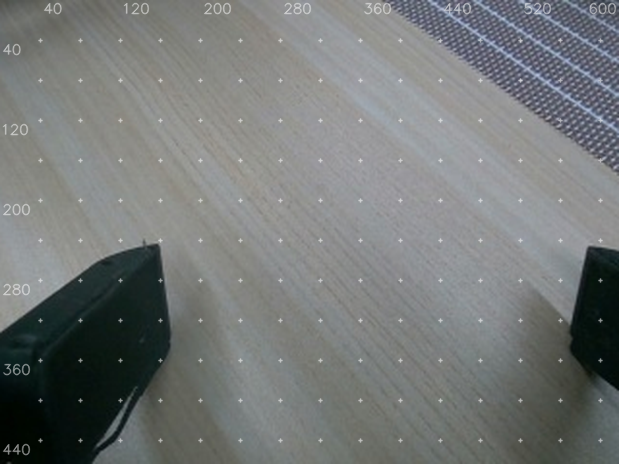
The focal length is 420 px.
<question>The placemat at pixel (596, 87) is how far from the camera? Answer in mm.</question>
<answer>approx. 126 millimeters</answer>
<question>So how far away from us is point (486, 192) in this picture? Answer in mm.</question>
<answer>approx. 111 millimeters</answer>
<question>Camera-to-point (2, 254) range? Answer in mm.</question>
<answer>approx. 111 millimeters</answer>
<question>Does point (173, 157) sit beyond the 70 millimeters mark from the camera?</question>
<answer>yes</answer>
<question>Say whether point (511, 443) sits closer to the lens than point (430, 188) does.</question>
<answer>yes</answer>
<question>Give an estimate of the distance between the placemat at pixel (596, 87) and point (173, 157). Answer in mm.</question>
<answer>approx. 130 millimeters</answer>
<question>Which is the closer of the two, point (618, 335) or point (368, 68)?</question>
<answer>point (618, 335)</answer>
